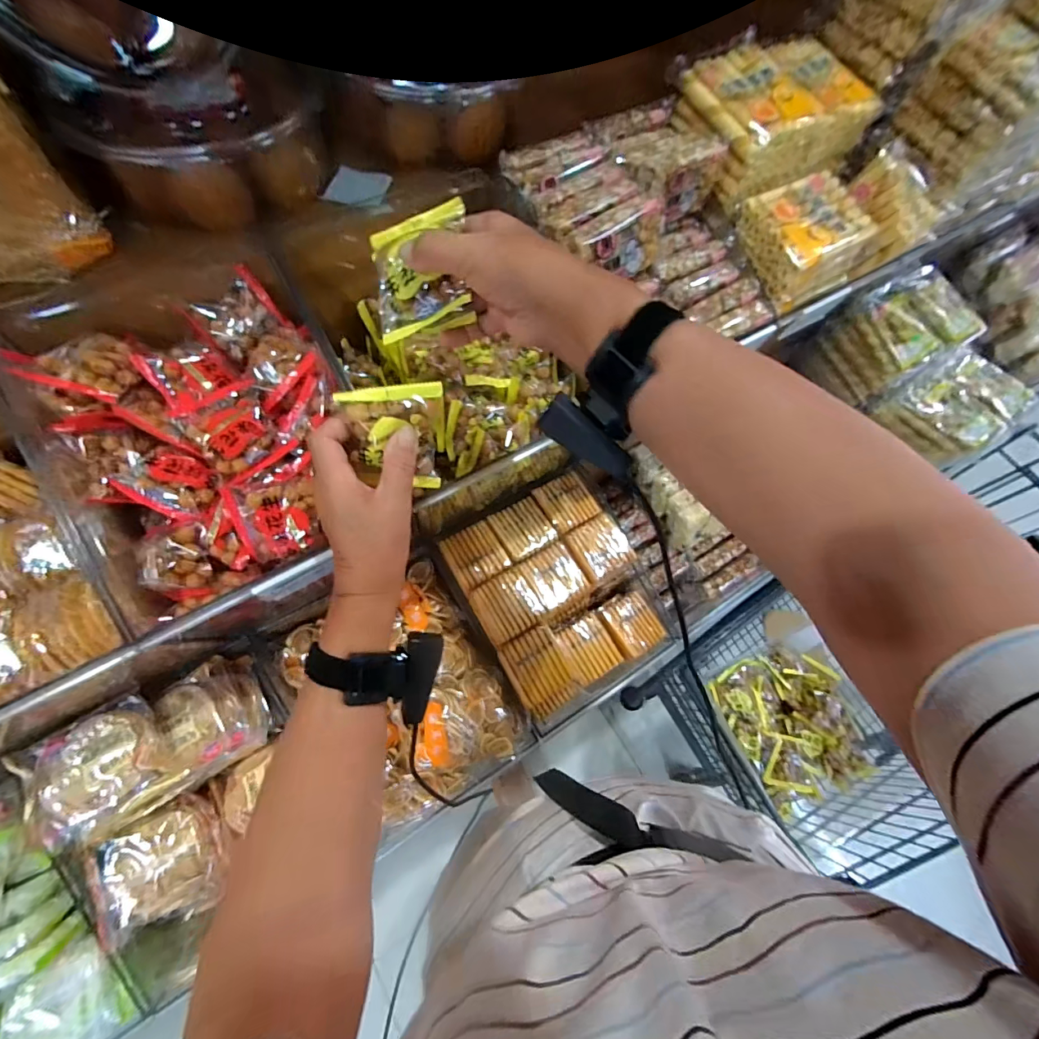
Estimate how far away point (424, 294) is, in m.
0.322
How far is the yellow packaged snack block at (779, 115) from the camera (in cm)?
53.6
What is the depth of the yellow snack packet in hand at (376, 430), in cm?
35.1
